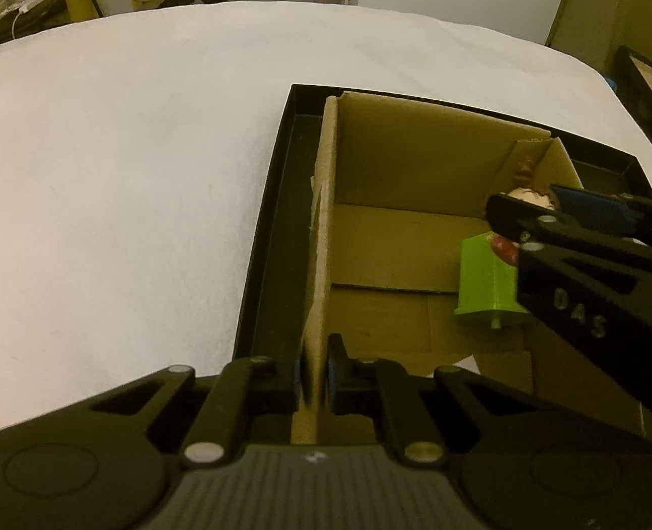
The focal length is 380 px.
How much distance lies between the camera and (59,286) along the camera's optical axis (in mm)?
221

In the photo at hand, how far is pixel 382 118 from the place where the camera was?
19.8 cm

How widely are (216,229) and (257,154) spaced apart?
84mm

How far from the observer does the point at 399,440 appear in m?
0.064

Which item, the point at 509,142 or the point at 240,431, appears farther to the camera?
the point at 509,142

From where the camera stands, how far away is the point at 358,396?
9.3 cm

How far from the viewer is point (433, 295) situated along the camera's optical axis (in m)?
0.228

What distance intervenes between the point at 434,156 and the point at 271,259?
4.78 inches

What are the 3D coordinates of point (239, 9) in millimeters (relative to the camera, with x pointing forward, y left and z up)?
(500, 138, 417)

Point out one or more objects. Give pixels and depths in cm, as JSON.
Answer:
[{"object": "black tray", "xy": [269, 229], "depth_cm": 24.4}, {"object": "green block", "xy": [490, 282], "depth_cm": 19.2}, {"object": "white bed", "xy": [92, 169], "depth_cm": 28.5}]

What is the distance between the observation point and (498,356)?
8.07 inches

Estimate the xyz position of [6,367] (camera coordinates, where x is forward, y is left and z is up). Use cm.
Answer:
(18.3, 22.1, -7.4)

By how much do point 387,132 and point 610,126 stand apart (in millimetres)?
451

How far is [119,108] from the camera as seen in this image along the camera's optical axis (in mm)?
337

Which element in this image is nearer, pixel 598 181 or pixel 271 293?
pixel 271 293

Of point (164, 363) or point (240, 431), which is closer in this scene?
point (240, 431)

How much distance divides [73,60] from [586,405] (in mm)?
693

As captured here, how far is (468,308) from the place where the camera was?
199 mm
